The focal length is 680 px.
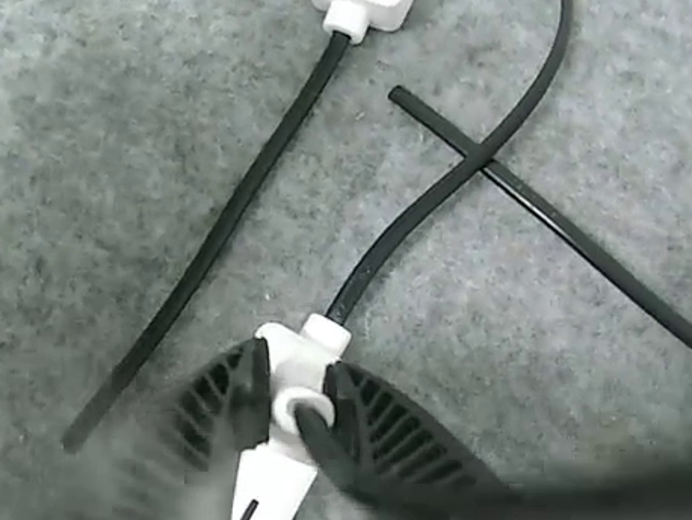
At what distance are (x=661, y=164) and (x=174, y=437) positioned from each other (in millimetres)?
146

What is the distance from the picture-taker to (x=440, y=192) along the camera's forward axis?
18.1 centimetres

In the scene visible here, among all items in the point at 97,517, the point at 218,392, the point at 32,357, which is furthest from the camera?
the point at 32,357

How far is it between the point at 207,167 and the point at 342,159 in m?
0.04

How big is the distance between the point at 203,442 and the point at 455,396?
0.287ft

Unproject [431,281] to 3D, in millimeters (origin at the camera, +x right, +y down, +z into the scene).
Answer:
(22, 6, 181)

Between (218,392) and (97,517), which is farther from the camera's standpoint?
(218,392)

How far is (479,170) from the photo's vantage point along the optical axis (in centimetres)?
18.4

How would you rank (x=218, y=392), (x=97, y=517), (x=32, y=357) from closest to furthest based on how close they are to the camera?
(x=97, y=517), (x=218, y=392), (x=32, y=357)

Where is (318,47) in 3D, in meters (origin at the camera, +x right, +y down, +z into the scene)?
(-0.008, -0.059, 0.192)

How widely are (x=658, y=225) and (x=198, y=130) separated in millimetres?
125

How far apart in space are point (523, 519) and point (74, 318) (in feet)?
0.43

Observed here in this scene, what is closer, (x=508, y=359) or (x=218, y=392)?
(x=218, y=392)

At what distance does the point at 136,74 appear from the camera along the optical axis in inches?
7.50

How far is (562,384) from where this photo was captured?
17.7cm

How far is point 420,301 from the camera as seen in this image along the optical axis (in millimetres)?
180

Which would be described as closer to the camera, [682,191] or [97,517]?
[97,517]

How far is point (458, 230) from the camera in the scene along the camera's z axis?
0.601ft

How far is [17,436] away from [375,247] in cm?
10.4

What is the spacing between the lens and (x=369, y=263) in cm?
17.7

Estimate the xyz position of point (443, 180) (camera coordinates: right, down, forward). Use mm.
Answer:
(26, -21, 182)

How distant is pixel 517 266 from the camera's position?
182mm

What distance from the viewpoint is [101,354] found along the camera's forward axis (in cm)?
17.8
